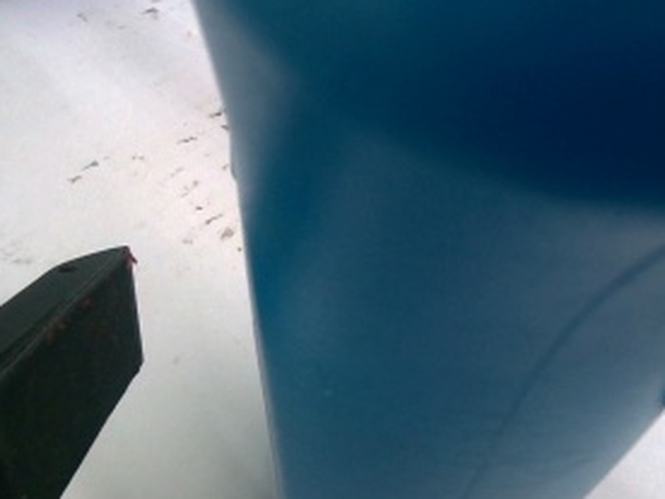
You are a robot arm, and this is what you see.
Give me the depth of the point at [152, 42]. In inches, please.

about 11.9 in

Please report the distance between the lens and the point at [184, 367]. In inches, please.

about 6.9 in

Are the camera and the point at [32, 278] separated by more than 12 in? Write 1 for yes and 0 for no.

0

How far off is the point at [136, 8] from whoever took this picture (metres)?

about 0.328 m

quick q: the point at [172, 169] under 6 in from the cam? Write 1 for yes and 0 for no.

0

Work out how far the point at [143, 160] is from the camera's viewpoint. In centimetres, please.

about 24.0 cm

